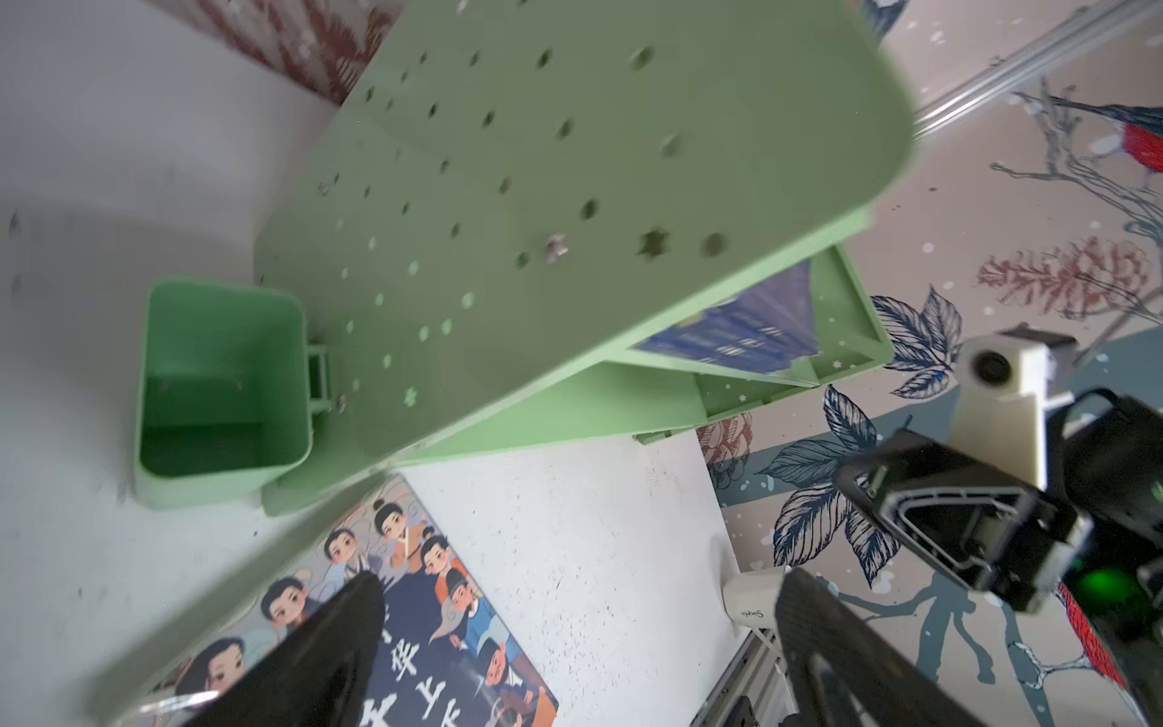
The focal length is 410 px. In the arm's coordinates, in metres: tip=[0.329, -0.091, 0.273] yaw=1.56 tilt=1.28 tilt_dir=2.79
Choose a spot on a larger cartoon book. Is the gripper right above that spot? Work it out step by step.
Larger cartoon book: pixel (454, 675)
Going straight down, the gripper lands at: (241, 653)
Error right in the image ≈ 0.138 m
Error up in the image ≈ -0.008 m
Image right, in the arm's axes = (cos(yaw), sin(yaw)) = (cos(1.56), sin(1.56)) = (0.011, 1.000)
Image up, in the arm's axes = (-sin(yaw), cos(yaw)) = (-1.000, 0.011)
Move = error right · image right + error up · image up = 0.138 · (0.011, 1.000) + (-0.008) · (-1.000, 0.011) = (0.010, 0.138) m
New position = tip + move = (0.329, -0.091) + (0.010, 0.138) = (0.339, 0.047) m
Distance to move = √(0.010² + 0.138²) = 0.138 m
Lined up (within 0.02 m)? 0.138 ≥ 0.02, so no
